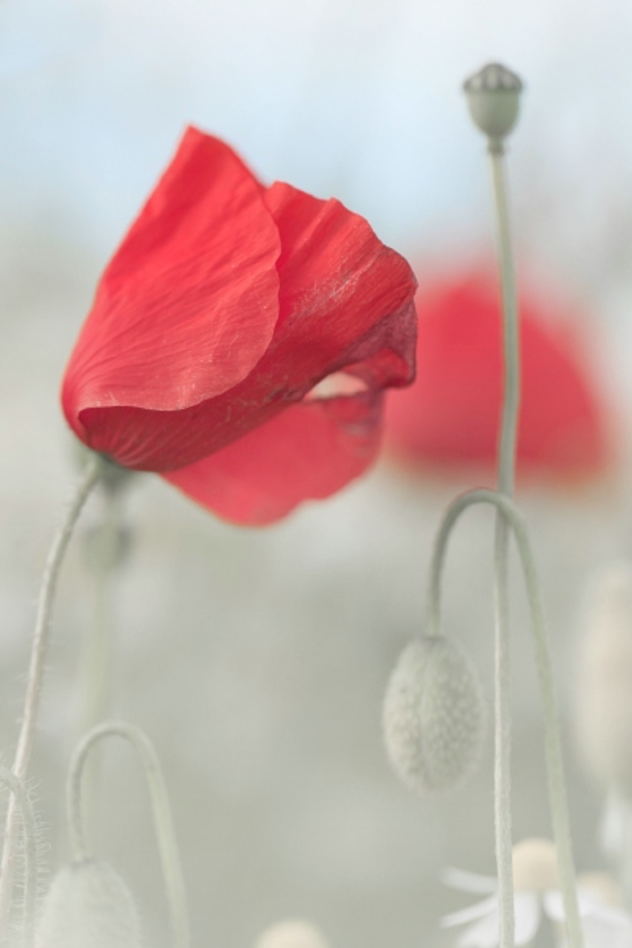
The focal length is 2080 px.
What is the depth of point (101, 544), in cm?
34.5
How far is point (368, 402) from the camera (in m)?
0.312
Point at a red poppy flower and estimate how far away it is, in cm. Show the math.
Location: (242, 340)
Opposite edges: (210, 507), (267, 188)
Size in pixels = √((267 - 210)² + (507 - 188)²) = 324 px
Physical size ≈ 4.3 cm
Distance = focal length · physical size / size in pixels = 2080 · 4.3 / 324 = 27.6 cm
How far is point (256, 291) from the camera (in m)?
0.263
